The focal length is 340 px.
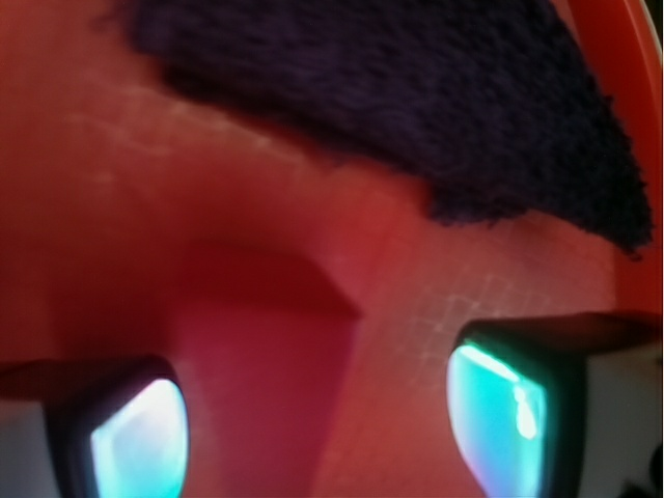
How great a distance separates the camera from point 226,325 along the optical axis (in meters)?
0.073

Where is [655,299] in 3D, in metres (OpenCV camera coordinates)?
(0.107, 0.014, 0.096)

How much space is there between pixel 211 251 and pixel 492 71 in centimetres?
6.0

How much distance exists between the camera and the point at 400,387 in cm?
8.8

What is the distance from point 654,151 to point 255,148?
0.100 m

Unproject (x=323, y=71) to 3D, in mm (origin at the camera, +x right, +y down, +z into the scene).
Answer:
(1, -27, 50)

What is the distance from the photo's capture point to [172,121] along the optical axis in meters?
0.061

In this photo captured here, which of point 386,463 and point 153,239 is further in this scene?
point 386,463

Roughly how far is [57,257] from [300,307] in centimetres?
4.9

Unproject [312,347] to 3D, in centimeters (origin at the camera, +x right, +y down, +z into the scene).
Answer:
(-0.1, 2.1, 7.9)

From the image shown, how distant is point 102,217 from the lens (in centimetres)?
6.2

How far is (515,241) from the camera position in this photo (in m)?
0.085

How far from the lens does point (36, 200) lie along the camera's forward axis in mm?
59

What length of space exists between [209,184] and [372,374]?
59mm

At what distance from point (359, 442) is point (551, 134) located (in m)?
0.083

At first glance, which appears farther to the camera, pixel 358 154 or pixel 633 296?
pixel 633 296

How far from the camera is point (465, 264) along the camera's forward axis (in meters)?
0.083

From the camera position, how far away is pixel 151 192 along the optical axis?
0.063 meters

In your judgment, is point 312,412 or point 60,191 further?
point 312,412

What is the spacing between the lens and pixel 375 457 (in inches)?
3.60
